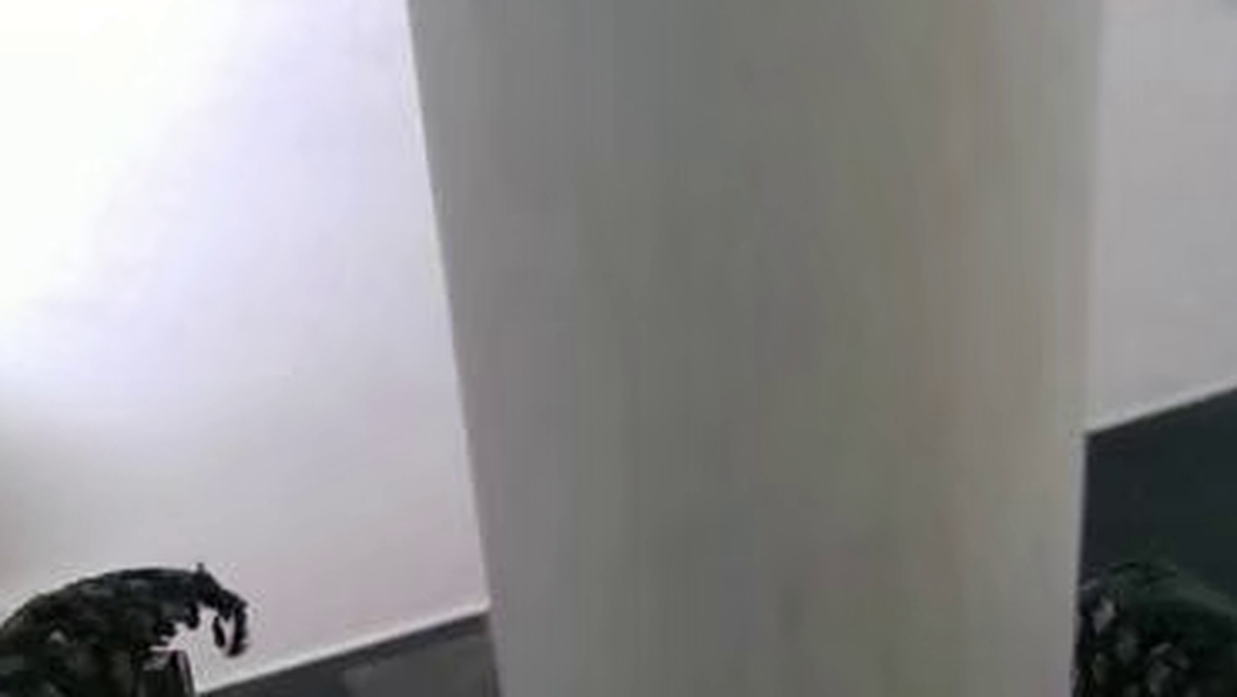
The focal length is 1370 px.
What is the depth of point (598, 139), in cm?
6.2
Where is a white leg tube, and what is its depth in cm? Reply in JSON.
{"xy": [755, 1], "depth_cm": 5.8}
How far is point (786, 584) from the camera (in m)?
0.068
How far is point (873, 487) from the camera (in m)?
0.065
